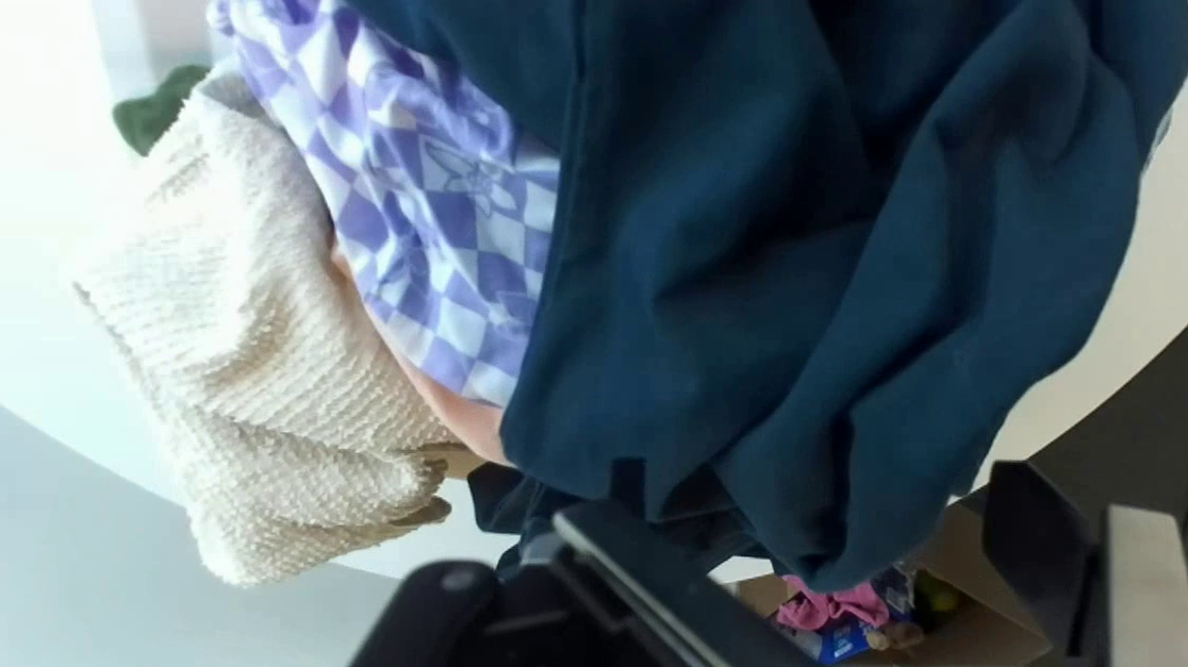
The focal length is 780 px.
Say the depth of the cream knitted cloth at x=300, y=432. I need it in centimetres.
about 27.4 cm
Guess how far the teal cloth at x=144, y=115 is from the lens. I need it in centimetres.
about 28.0 cm
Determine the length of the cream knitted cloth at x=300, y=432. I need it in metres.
about 0.165 m
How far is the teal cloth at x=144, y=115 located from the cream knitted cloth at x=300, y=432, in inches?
about 5.1 in
